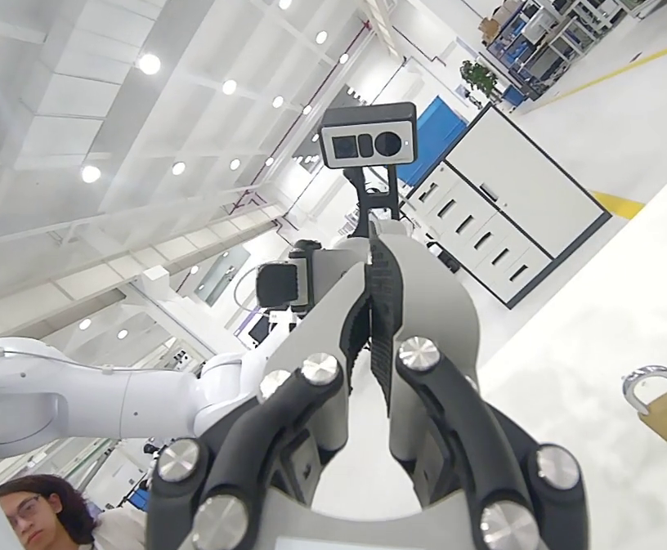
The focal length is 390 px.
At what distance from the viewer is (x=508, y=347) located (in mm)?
543

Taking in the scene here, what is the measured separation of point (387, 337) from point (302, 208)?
537.7cm

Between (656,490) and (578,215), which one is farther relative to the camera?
(578,215)

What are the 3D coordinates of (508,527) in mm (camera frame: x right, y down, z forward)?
(26, 37, 57)

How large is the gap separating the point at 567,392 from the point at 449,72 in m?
5.84

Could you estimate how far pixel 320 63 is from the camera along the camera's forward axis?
557.4cm

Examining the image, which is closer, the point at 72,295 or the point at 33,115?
the point at 33,115

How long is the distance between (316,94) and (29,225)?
4059 mm

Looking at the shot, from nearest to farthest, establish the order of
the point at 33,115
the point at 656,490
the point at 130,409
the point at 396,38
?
1. the point at 656,490
2. the point at 130,409
3. the point at 33,115
4. the point at 396,38

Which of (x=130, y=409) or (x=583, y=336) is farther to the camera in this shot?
(x=130, y=409)

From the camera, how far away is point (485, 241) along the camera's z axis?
6.225 ft

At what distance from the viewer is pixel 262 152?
5872 mm

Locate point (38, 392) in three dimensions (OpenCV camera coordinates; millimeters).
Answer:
(-361, 143, 478)

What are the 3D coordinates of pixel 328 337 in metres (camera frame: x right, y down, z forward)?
(-0.001, 0.015, 0.099)

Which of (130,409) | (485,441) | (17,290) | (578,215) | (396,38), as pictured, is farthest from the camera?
(396,38)

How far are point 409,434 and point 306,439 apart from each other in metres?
0.02

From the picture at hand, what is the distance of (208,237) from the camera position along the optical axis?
5.79 meters

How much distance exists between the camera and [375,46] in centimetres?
547.2

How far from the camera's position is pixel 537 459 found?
71mm

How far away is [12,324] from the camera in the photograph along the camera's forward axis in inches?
154.01

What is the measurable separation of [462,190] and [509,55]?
3.89 m

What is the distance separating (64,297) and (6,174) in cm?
153.9

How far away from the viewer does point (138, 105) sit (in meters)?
3.73
